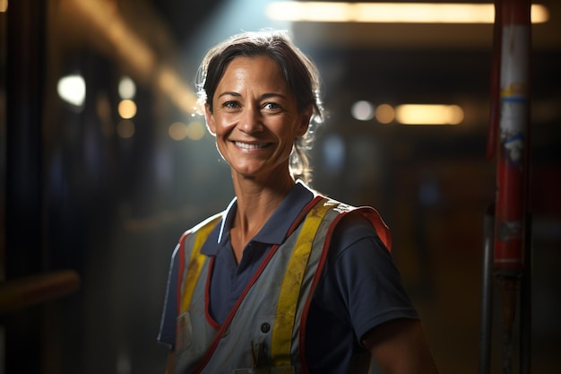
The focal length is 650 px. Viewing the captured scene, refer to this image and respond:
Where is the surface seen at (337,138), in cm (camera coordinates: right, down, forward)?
(28, -24, 322)

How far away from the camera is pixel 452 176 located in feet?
12.6

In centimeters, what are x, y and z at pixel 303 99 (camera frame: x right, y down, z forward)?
(3, -10, 76)

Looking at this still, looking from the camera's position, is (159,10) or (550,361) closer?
(159,10)

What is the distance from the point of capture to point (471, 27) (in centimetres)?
307

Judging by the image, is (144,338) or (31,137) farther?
(144,338)

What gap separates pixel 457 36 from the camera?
3.13m

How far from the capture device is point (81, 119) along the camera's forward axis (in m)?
2.12

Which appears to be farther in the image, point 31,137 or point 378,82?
point 378,82

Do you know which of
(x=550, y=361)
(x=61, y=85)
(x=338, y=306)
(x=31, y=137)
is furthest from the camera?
(x=550, y=361)

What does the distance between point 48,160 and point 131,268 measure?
5.05 feet

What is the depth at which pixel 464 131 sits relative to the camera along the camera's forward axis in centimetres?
371

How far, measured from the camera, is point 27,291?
699 millimetres

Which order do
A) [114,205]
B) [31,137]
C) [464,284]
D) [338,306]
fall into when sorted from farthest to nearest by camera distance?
[464,284] > [114,205] > [31,137] > [338,306]

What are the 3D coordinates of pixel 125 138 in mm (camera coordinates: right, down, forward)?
(-576, -179, 2420)

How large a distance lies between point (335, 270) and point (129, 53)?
6.45 feet

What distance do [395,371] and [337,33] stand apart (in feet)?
6.84

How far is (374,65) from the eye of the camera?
3.27m

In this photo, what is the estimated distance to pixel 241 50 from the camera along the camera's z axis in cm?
73

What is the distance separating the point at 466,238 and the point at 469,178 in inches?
15.2

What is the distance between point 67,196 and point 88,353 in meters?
0.54

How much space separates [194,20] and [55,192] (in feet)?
2.31

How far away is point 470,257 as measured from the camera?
13.3ft
